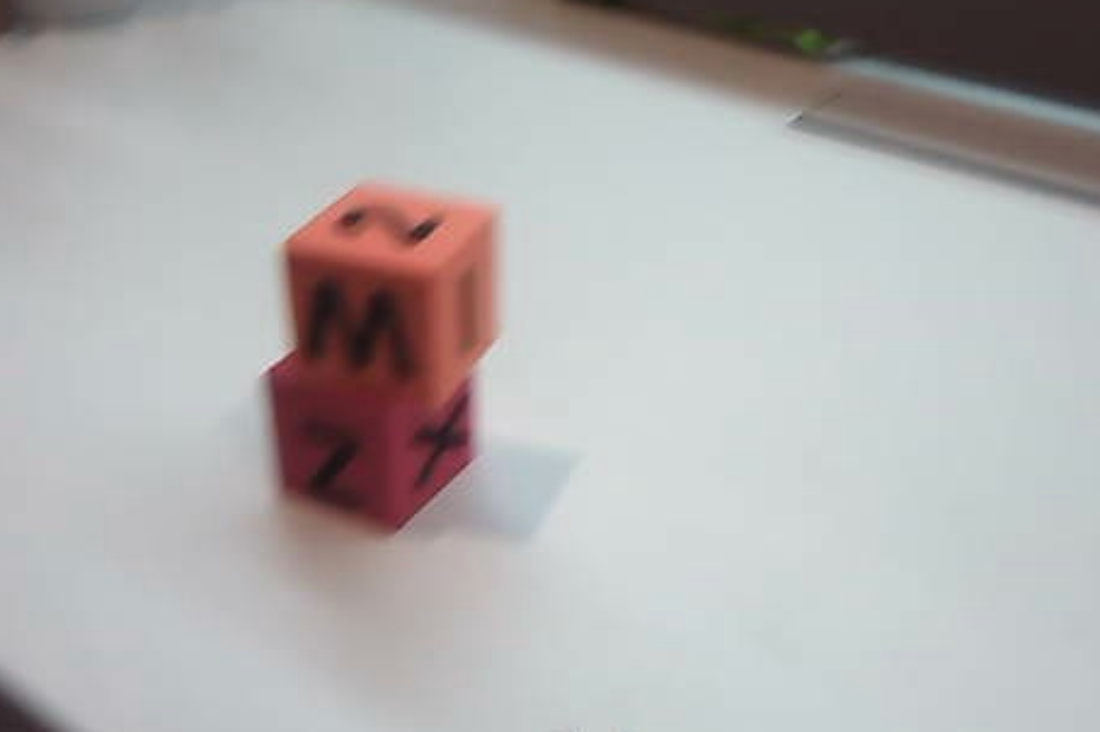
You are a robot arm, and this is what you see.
**Question:** If a waterline drawn on the image rose steadily from its bottom edge, which of the red block at [359, 449] or the orange block at [391, 272] would it reach last?
**Answer:** the orange block

**Question:** If the screen darkens row by row starting at the bottom, which of the orange block at [391, 272] or the red block at [359, 449] goes dark first?
**Answer:** the red block

